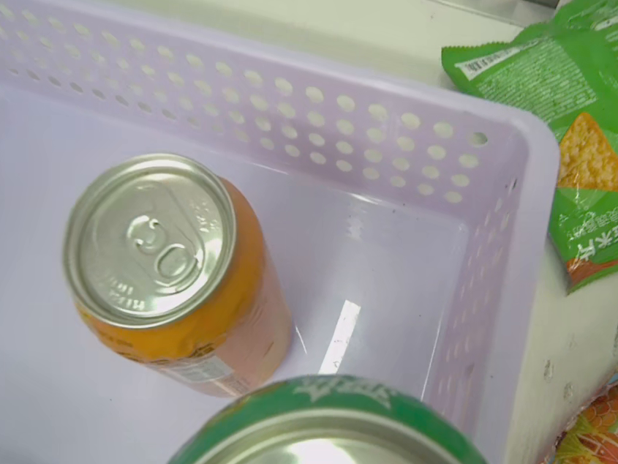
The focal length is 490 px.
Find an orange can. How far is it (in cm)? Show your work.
Location: (172, 276)
Opposite edges: (80, 313), (266, 250)
Size in the image = √((266 - 80)² + (313 - 250)²) = 196 px
True size ≈ 6.1 cm
Distance = focal length · true size / size in the image = 490 · 6.1 / 196 = 15.2 cm
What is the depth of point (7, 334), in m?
0.262
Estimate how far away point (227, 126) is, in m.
0.261
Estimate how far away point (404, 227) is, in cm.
26.9
